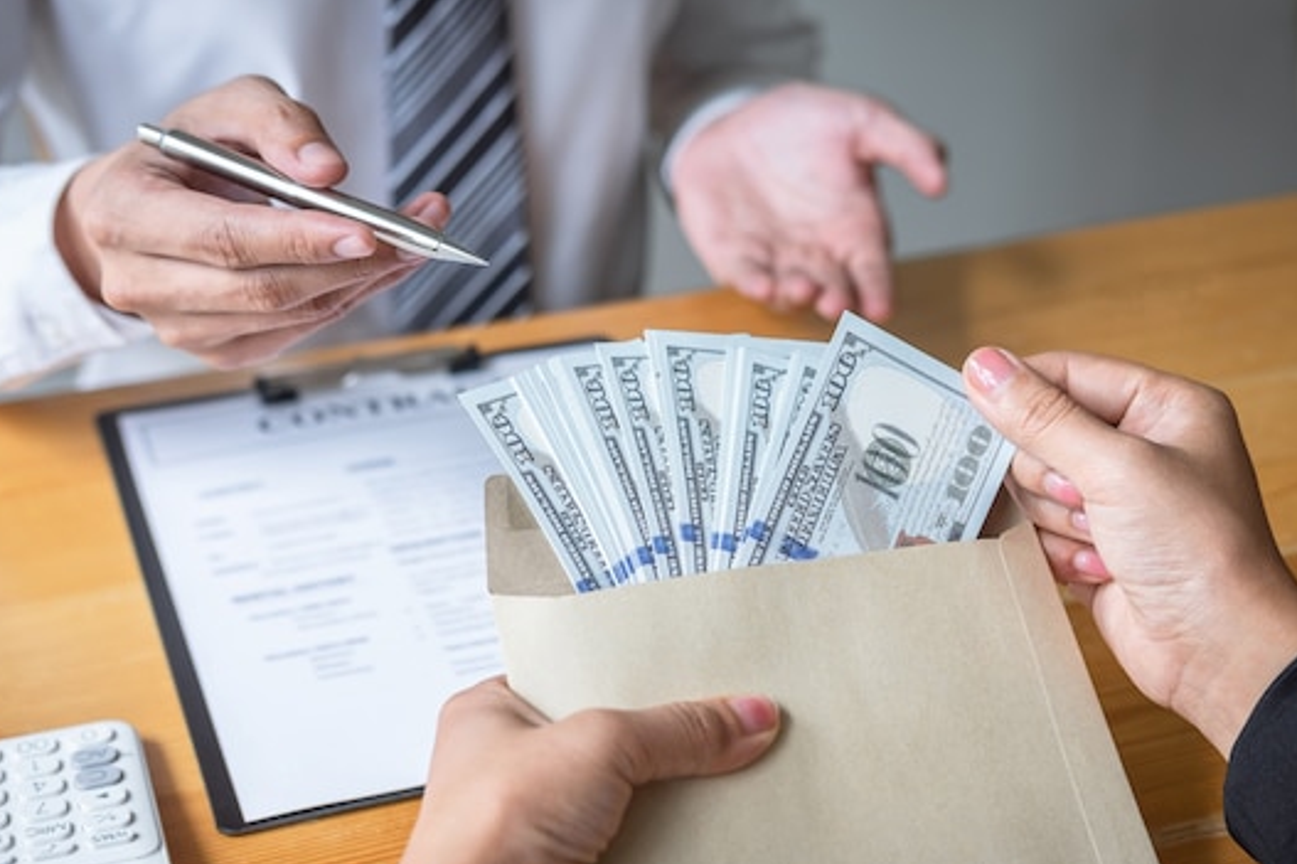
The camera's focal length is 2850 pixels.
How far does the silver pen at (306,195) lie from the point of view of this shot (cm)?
109.0 centimetres
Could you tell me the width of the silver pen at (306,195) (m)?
0.008 metres
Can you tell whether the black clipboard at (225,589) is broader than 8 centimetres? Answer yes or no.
yes
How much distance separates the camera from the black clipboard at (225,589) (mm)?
1125 millimetres
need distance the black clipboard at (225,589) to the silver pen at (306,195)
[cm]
16.0 centimetres
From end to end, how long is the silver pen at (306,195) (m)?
0.144 metres
